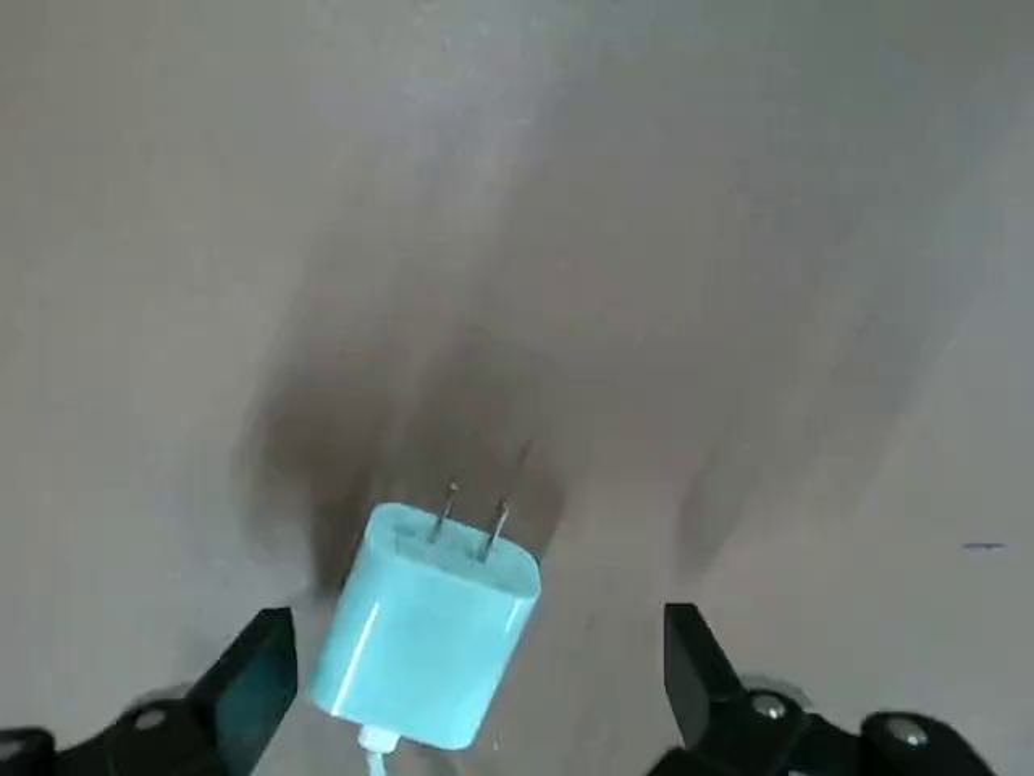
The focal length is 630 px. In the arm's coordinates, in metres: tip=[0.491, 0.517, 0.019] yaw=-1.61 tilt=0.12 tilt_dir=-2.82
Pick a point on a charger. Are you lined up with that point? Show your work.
Charger: pixel (427, 629)
Spot straight below the gripper: (484, 610)
Error right in the image ≈ -0.012 m
Error up in the image ≈ 0.007 m, ignoring height (the point only appears below the landing spot because of the viewpoint)
Image right, in the arm's axes = (cos(yaw), sin(yaw)) = (cos(-1.61), sin(-1.61)) = (-0.039, -0.999)
Image up, in the arm's axes = (-sin(yaw), cos(yaw)) = (0.999, -0.039)
Move = error right × image right + error up × image up = -0.012 × (-0.039, -0.999) + 0.007 × (0.999, -0.039) = (0.007, 0.012) m
New position = tip + move = (0.491, 0.517) + (0.007, 0.012) = (0.498, 0.529) m
Distance to move = √(0.007² + 0.012²) = 0.014 m
Lined up (within 0.02 m)? 0.014 < 0.02, so yes
